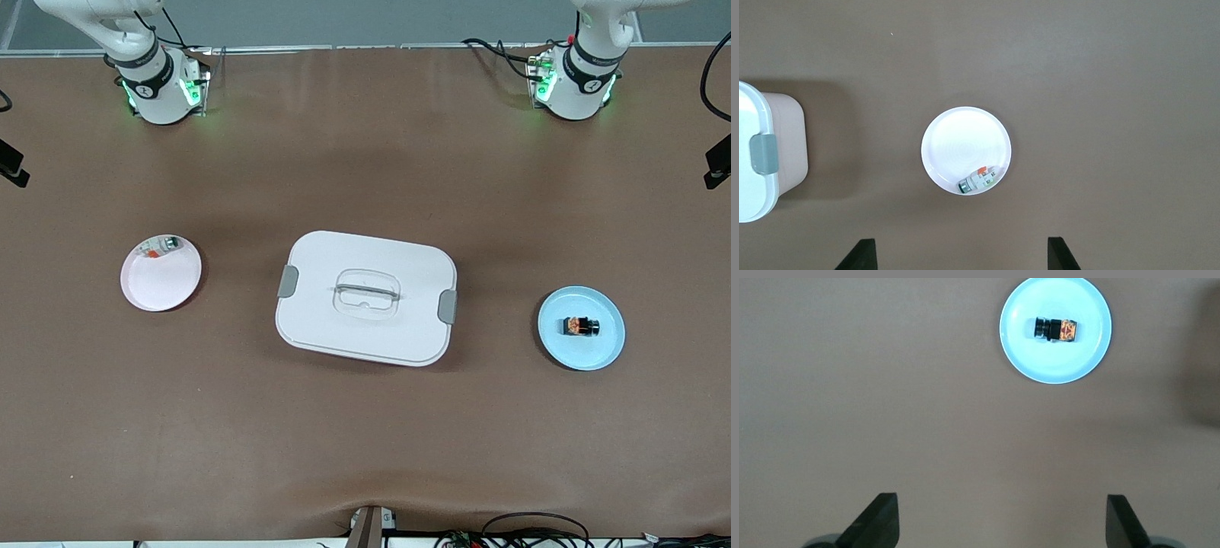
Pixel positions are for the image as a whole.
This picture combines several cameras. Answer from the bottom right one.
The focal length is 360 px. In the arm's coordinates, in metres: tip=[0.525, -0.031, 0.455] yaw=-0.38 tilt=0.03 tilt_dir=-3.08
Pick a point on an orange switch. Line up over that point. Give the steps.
Orange switch: at (1058, 328)
Spot straight below the gripper: (1027, 388)
Offset right in the picture: about 0.053 m
Offset up in the picture: about 0.103 m
Picture right, in the arm's axes = (cos(yaw), sin(yaw)) = (cos(-0.38), sin(-0.38)) = (0.929, -0.371)
Picture up, in the arm's axes = (-sin(yaw), cos(yaw)) = (0.371, 0.929)
Move = offset right * picture right + offset up * picture up = 0.053 * (0.929, -0.371) + 0.103 * (0.371, 0.929) = (0.087, 0.076) m
Goal = tip + move = (0.525, -0.031) + (0.087, 0.076) = (0.612, 0.045) m
Distance to move = sqrt(0.087^2 + 0.076^2) = 0.116 m
Lined up to begin with (within 0.02 m)? 0.116 >= 0.02, so no
